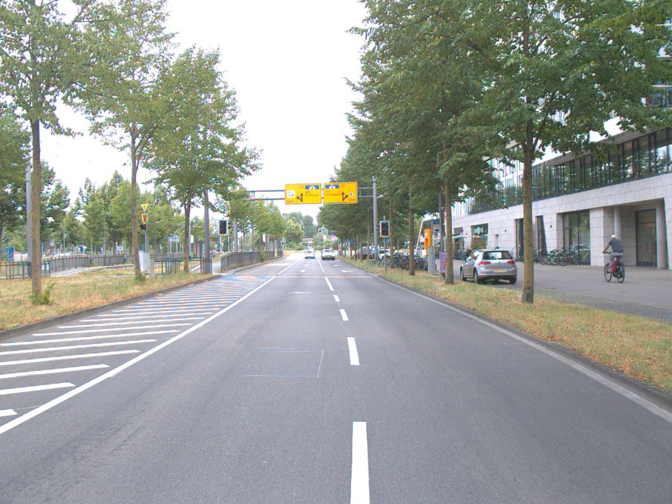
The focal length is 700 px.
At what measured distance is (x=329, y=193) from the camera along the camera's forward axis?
2424 inches

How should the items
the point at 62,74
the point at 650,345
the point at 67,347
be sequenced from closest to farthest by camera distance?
the point at 650,345 < the point at 67,347 < the point at 62,74

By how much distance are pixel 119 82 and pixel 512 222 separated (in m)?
51.2

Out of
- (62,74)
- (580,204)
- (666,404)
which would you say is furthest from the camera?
(580,204)

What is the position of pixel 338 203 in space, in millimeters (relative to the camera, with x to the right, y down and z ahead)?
(210, -4028, 61671)

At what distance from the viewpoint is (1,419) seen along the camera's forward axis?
6.22 metres

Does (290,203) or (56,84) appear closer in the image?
(56,84)

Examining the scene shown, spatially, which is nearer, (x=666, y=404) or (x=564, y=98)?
(x=666, y=404)

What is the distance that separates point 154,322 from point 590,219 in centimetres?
3854

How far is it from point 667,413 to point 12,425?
6.00 meters

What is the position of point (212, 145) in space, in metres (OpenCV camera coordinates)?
(-6.06, -4.95, 34.06)

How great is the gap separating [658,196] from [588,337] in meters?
30.0

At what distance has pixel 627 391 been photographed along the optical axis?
7.74 meters

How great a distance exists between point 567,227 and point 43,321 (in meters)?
44.9

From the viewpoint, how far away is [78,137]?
15.9 metres

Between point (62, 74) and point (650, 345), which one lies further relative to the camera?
point (62, 74)

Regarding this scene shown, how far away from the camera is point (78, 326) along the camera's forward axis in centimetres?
1398

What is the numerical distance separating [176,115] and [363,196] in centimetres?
4297

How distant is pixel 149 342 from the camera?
11524 mm

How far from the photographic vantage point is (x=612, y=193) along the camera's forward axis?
42924mm

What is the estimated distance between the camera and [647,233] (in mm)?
45203

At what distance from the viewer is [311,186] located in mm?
61545

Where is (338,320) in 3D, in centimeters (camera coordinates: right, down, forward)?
(6, 141, 1500)
